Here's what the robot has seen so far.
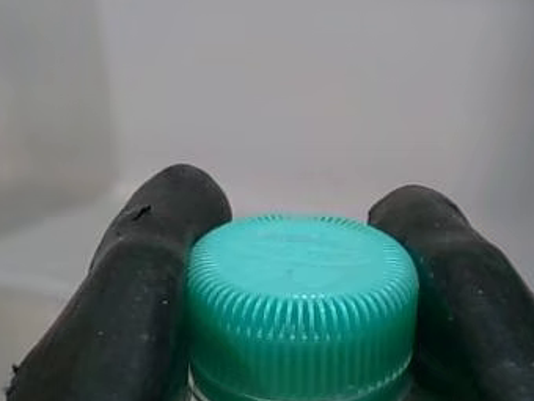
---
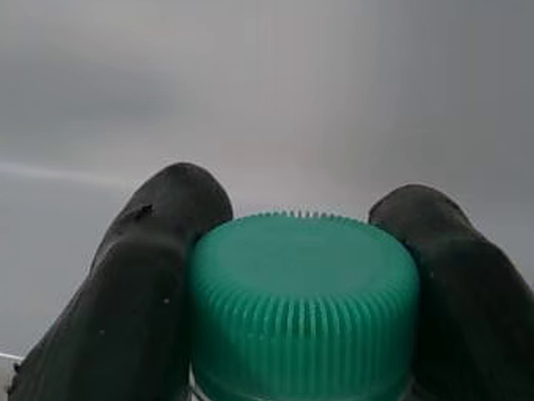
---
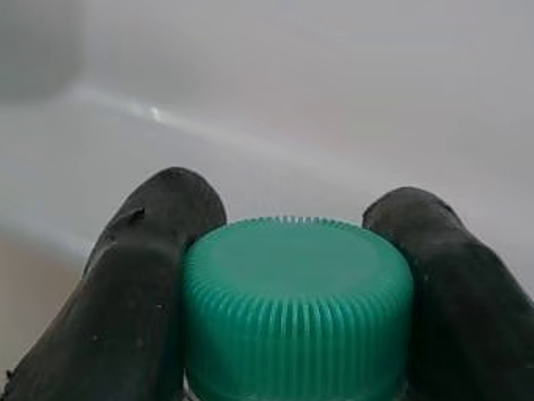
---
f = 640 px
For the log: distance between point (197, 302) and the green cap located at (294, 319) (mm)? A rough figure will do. 11mm.
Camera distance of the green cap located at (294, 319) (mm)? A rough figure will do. 68mm.
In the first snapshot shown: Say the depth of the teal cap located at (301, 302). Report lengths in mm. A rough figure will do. 69mm.
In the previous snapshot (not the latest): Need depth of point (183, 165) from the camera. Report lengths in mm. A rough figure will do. 107mm.
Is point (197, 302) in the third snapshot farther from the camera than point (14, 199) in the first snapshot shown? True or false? False.
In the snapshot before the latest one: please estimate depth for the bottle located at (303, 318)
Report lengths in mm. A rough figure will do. 70mm.
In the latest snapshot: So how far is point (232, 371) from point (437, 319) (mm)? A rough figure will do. 23mm.
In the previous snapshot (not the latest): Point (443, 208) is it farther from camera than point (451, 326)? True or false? True.
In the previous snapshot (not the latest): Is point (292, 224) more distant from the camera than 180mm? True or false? False.
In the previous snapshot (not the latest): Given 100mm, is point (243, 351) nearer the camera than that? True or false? True.
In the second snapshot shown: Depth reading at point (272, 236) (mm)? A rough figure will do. 85mm.
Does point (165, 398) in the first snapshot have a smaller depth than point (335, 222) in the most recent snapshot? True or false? True.
